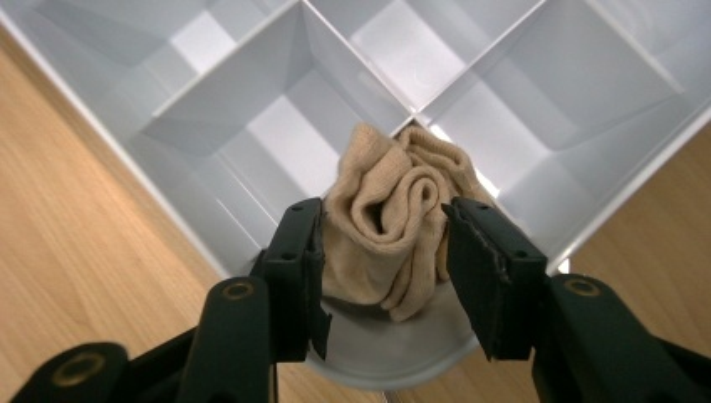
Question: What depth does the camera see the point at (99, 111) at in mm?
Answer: 111 mm

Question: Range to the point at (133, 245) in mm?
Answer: 182 mm

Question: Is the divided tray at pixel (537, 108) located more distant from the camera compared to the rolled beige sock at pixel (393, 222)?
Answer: Yes

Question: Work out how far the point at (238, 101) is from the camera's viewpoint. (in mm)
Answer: 160 mm

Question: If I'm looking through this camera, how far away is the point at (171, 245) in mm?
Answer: 182 mm

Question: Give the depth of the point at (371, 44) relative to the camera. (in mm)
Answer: 189 mm

